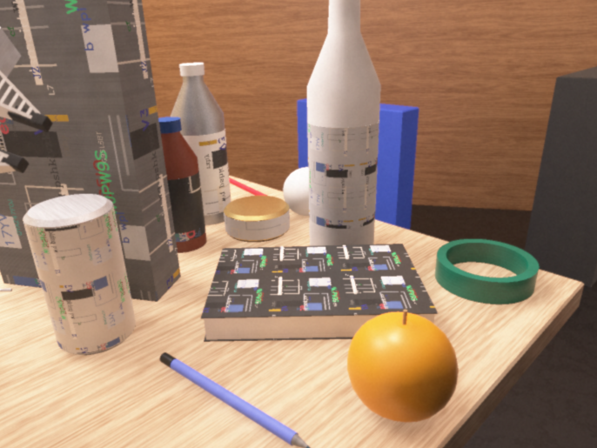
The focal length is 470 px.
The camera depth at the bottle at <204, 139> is 59.0 centimeters.
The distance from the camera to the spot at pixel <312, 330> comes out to 39.4 centimeters.
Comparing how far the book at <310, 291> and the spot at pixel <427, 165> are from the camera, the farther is the spot at pixel <427, 165>.
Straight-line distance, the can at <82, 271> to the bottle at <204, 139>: 28.3 centimeters.
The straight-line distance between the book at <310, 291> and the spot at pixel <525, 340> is 18.2 centimeters.
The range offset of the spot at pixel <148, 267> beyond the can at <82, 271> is 9.0 centimeters.
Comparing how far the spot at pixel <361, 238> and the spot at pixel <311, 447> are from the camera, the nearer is the spot at pixel <311, 447>.
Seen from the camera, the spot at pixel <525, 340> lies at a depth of 39.0 centimeters.
